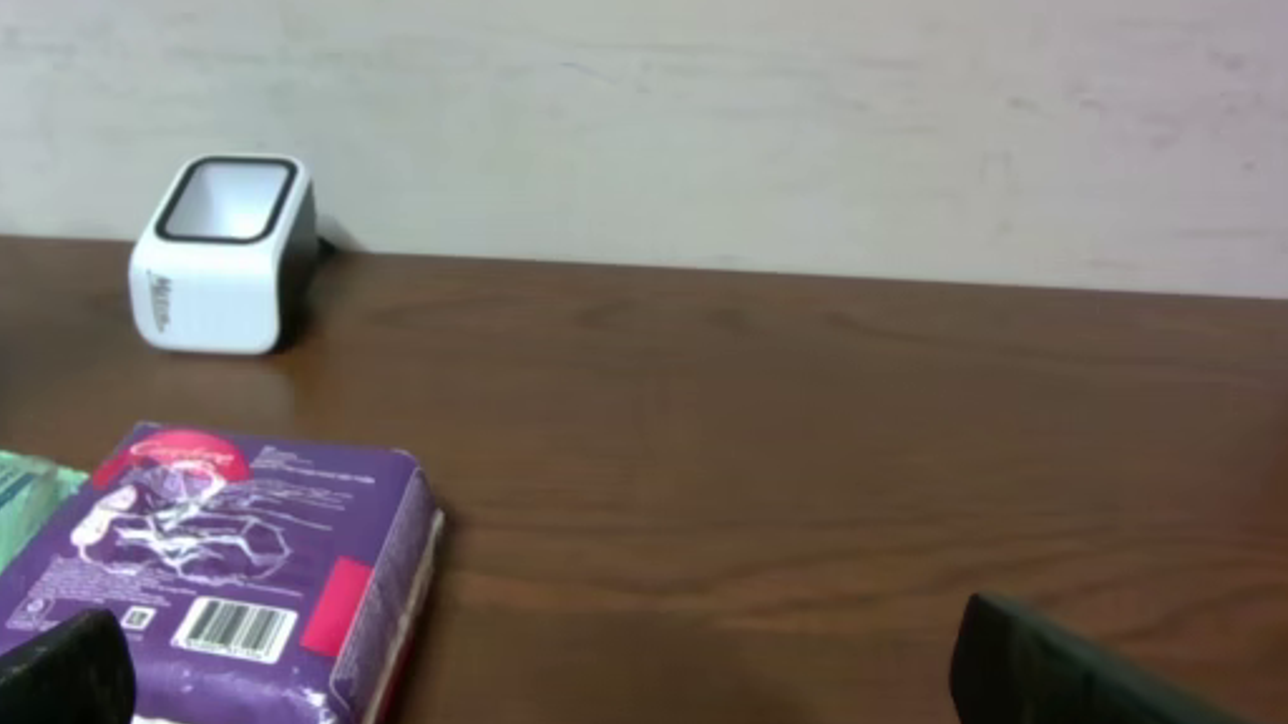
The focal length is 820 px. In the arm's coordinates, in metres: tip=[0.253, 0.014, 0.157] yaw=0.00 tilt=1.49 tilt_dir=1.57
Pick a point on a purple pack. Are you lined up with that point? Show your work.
Purple pack: at (247, 544)
Where the gripper would land, going straight down: below the picture
Gap right in the picture ≈ -0.091 m
Gap up in the picture ≈ 0.136 m
Picture right, in the arm's axes = (cos(yaw), sin(yaw)) = (cos(0.00), sin(0.00)) = (1.000, 0.000)
Picture up, in the arm's axes = (-sin(yaw), cos(yaw)) = (0.000, 1.000)
Move = gap right × picture right + gap up × picture up = -0.091 × (1.000, 0.000) + 0.136 × (0.000, 1.000) = (-0.091, 0.136) m
New position = tip + move = (0.253, 0.014) + (-0.091, 0.136) = (0.162, 0.150) m
Length of the move = √((-0.091)² + 0.136²) = 0.164 m
Lined up (within 0.02 m)? 0.164 ≥ 0.02, so no
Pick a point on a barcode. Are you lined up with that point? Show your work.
Barcode: at (230, 627)
Where the gripper would land, going straight down: below the picture
Gap right in the picture ≈ -0.087 m
Gap up in the picture ≈ 0.104 m
Picture right, in the arm's axes = (cos(yaw), sin(yaw)) = (cos(0.00), sin(0.00)) = (1.000, 0.000)
Picture up, in the arm's axes = (-sin(yaw), cos(yaw)) = (0.000, 1.000)
Move = gap right × picture right + gap up × picture up = -0.087 × (1.000, 0.000) + 0.104 × (0.000, 1.000) = (-0.087, 0.104) m
New position = tip + move = (0.253, 0.014) + (-0.087, 0.104) = (0.166, 0.118) m
Length of the move = √((-0.087)² + 0.104²) = 0.136 m
Lined up (within 0.02 m)? 0.136 ≥ 0.02, so no
